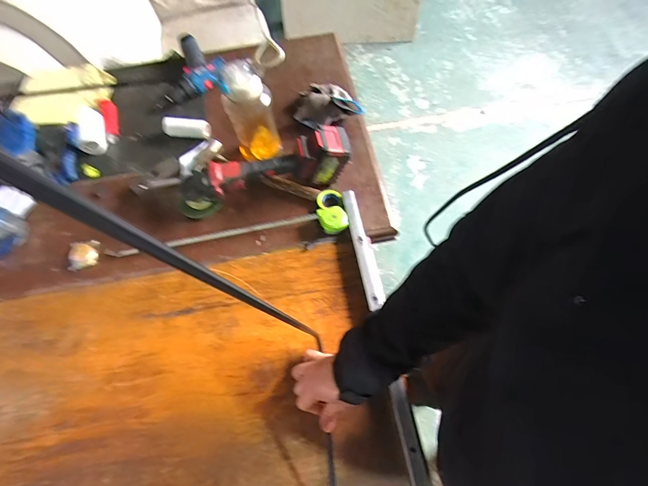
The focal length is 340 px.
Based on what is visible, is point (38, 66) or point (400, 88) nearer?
point (38, 66)

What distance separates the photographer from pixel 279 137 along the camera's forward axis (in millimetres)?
832

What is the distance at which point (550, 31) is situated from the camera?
2149 millimetres

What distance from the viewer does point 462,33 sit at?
2251 mm

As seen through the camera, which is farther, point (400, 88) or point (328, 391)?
point (400, 88)

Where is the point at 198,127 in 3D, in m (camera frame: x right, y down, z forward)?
(-0.324, -0.298, 0.875)

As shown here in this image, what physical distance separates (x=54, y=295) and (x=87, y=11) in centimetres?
160.9

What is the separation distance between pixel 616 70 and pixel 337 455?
107.78 inches

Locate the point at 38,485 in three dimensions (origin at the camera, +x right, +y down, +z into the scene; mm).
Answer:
(-486, 414, 578)

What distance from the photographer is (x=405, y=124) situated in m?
1.90

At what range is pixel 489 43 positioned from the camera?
2.21 m

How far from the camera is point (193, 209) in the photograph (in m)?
0.78

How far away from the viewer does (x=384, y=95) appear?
202.1 centimetres

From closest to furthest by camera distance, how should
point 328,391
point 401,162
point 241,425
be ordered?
point 328,391 < point 241,425 < point 401,162

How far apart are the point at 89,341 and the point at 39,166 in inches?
19.88

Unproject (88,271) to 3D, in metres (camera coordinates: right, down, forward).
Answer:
(-0.511, 0.061, 0.736)

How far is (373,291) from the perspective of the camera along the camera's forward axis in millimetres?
675

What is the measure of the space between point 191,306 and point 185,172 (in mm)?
343

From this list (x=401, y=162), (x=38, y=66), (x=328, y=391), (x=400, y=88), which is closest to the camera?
(x=328, y=391)

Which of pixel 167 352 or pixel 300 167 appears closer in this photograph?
pixel 167 352

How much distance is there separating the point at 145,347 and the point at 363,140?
68.1 cm

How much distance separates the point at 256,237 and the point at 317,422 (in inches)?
15.29

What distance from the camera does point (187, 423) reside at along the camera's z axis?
61.1 centimetres
